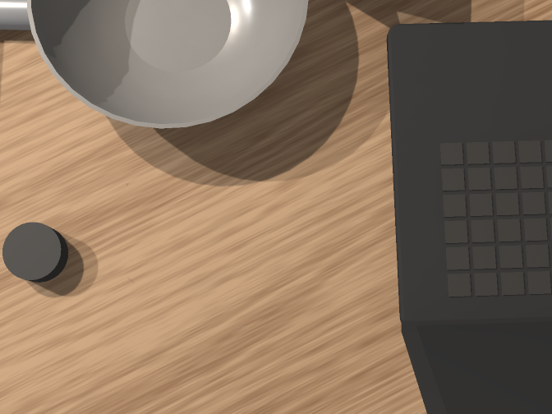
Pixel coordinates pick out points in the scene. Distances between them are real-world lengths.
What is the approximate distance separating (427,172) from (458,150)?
0.092 ft

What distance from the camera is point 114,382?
2.155 feet

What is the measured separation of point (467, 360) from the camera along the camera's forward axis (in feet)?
1.92

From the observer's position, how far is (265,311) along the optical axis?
663mm

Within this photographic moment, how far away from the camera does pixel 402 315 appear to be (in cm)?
65.0

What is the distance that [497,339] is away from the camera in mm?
612

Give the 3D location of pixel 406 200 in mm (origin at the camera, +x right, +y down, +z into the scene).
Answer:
(94, -5, 662)

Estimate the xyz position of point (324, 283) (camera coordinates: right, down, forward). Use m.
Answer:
(0.035, 0.055, 0.665)

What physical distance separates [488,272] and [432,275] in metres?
0.04

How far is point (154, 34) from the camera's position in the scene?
27.24 inches

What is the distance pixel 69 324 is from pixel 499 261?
310mm

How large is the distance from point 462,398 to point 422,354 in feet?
0.21

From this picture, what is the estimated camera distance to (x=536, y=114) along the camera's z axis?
26.37 inches

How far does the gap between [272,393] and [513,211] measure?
216 millimetres

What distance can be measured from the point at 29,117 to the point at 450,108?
1.017 ft

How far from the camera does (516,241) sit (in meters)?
0.66

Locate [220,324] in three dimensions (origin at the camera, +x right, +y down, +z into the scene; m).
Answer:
(-0.040, 0.084, 0.662)

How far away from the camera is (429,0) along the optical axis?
69.7 centimetres
